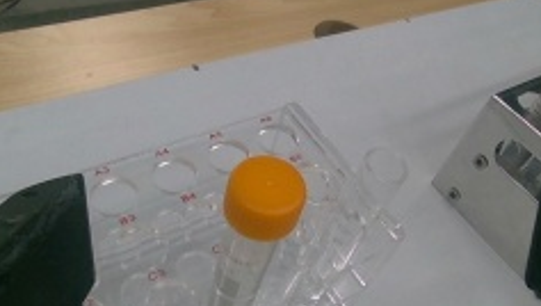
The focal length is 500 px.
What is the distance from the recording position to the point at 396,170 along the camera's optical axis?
161 mm

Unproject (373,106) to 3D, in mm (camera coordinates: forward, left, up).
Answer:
(352, -71, 32)

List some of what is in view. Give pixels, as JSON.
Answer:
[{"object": "clear plastic rack", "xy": [229, 259]}]

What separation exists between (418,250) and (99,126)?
19.7 centimetres

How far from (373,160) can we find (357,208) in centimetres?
3.6

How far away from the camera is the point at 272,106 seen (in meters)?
0.33

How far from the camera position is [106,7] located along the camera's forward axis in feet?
5.15

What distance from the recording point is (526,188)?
25.8 cm

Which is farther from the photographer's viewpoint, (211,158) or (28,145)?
(28,145)

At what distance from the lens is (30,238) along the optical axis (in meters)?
0.07

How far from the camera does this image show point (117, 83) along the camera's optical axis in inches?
13.82

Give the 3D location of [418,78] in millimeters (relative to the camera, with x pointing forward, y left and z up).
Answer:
(383, -112, 55)

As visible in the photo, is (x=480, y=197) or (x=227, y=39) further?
(x=227, y=39)

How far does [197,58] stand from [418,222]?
0.675ft

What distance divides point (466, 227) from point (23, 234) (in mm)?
272

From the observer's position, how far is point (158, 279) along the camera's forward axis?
0.16 metres

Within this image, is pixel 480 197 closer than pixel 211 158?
No

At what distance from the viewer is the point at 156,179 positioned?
7.40 inches
